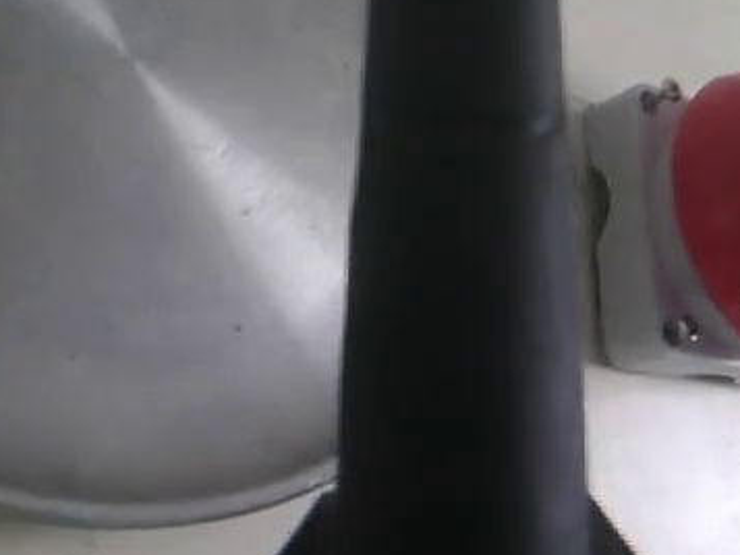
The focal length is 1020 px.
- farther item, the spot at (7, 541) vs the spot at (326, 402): the spot at (326, 402)
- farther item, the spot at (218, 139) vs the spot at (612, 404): the spot at (612, 404)
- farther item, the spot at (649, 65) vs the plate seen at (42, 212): the spot at (649, 65)
